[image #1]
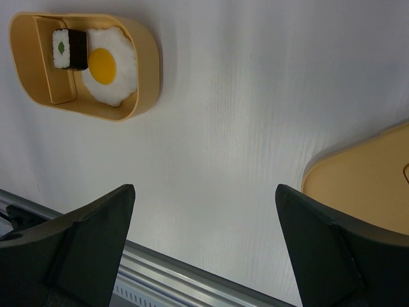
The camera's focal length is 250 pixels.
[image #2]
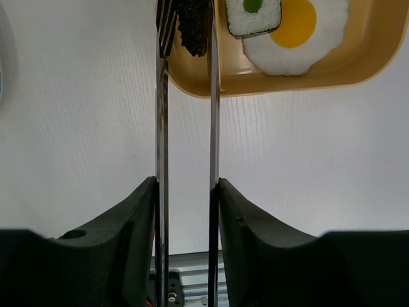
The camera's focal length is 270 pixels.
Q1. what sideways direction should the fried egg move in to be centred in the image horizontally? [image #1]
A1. right

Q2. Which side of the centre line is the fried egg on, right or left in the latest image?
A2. right

